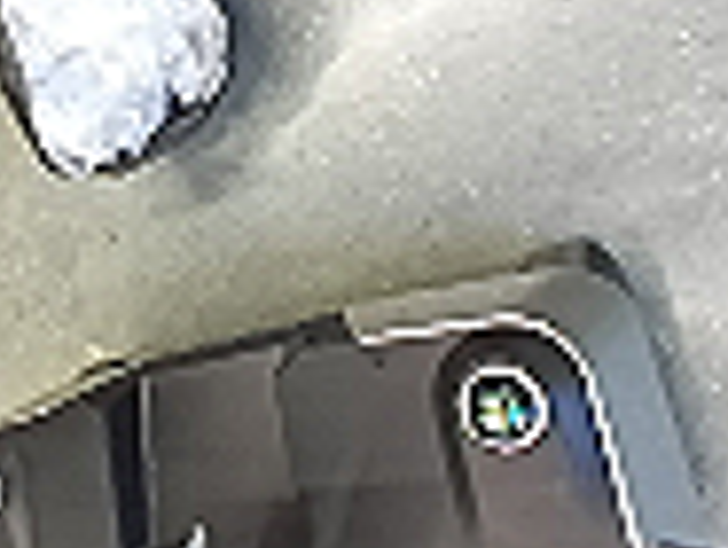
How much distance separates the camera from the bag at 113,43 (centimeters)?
I'd say 70.2 cm.
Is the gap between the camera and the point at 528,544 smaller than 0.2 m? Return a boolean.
false
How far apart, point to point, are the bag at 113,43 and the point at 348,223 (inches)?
Around 12.3 in, point to point.
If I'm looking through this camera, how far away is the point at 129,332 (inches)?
Around 37.7 in.
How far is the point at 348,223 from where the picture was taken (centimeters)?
That's 79.4 cm.
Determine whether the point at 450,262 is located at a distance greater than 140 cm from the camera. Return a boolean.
false
